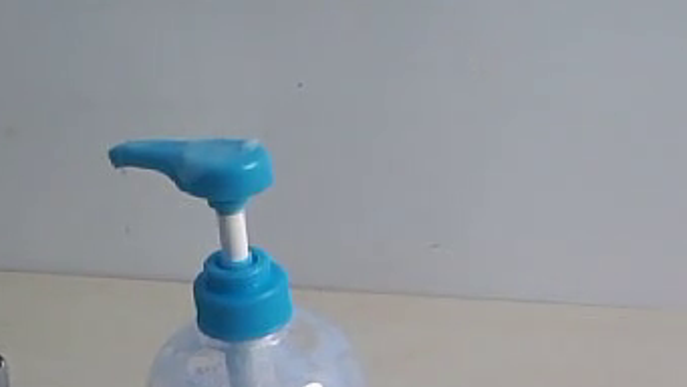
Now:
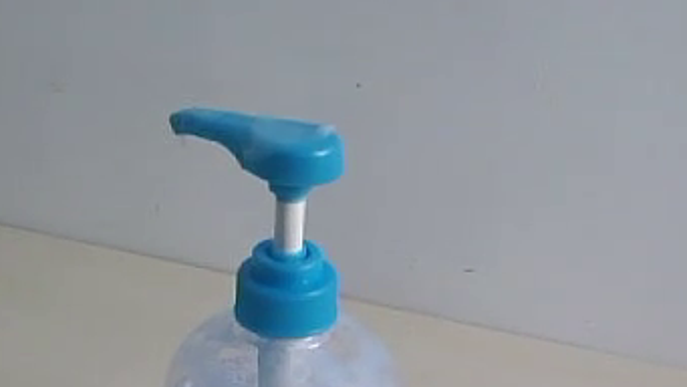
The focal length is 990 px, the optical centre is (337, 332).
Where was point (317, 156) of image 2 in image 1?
[246, 169]
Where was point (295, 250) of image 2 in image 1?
[242, 258]
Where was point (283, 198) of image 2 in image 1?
[223, 212]
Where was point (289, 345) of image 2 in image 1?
[250, 346]
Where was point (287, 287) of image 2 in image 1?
[240, 293]
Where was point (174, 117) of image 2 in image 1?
[112, 152]
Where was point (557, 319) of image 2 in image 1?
[524, 279]
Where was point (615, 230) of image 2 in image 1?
[564, 187]
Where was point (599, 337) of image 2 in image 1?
[566, 291]
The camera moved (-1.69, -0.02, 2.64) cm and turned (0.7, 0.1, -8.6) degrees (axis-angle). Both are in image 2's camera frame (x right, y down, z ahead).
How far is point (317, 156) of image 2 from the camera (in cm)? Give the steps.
Same point in image 1: (246, 169)
Lens distortion: small
Corrected for the turn = (246, 169) rotated by (-0.7, -0.1, 8.6) degrees = (269, 169)
Shift in x = 269 - 317 = -48 px
Pixels from centre = 269 - 337 = -68 px
Depth = (focal length * move right - pixels from centre * move ahead) / shift = (990 * (-1.69) - (-68) * 2.64) / (-48) = (-1673.1 - (-179.52)) / (-48) = -1493.58 / (-48) = 31.1 cm
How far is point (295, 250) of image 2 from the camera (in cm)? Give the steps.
Same point in image 1: (242, 258)
Lens distortion: small
Corrected for the turn = (242, 258) rotated by (-0.7, -0.1, 8.6) degrees = (252, 257)
Shift in x = 252 - 295 = -43 px
Pixels from centre = 252 - 337 = -85 px
Depth = (focal length * move right - pixels from centre * move ahead) / shift = (990 * (-1.69) - (-85) * 2.64) / (-43) = (-1673.1 - (-224.4)) / (-43) = -1448.7 / (-43) = 33.7 cm
